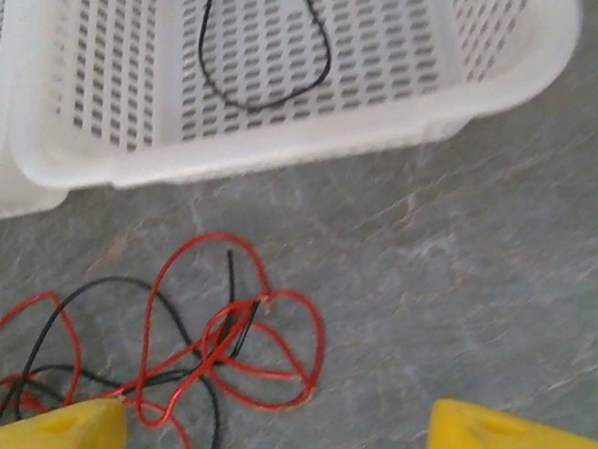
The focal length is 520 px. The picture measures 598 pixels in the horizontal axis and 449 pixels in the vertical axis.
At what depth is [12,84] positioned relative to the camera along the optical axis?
0.885 ft

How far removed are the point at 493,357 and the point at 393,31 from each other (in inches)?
8.09

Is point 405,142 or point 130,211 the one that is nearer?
point 405,142

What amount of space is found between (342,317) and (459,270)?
6.9cm

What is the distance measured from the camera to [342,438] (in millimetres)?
279

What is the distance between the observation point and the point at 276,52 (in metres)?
0.35

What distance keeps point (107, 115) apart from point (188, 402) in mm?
179

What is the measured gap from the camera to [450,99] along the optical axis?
0.671 ft

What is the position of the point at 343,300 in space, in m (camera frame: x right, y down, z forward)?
(0.025, 0.043, 0.300)

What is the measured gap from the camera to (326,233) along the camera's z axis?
31.4 centimetres

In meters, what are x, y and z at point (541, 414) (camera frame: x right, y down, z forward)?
(0.119, 0.094, 0.259)

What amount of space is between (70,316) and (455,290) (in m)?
0.25

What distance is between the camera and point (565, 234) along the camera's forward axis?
0.918 ft

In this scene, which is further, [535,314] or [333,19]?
[333,19]

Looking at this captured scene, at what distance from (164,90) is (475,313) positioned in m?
0.25

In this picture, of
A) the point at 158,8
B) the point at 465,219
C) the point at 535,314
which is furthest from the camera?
the point at 158,8

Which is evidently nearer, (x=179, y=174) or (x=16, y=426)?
(x=16, y=426)

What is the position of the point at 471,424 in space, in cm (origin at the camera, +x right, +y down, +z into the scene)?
(2.6, 3.0, 8.0)

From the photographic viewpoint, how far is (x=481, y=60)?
0.28 m

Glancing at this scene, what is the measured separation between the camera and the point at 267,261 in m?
0.32

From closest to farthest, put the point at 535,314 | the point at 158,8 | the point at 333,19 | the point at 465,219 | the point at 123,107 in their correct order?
1. the point at 535,314
2. the point at 465,219
3. the point at 123,107
4. the point at 333,19
5. the point at 158,8

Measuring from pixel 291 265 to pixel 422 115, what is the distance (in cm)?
13.7

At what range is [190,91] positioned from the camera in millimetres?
367
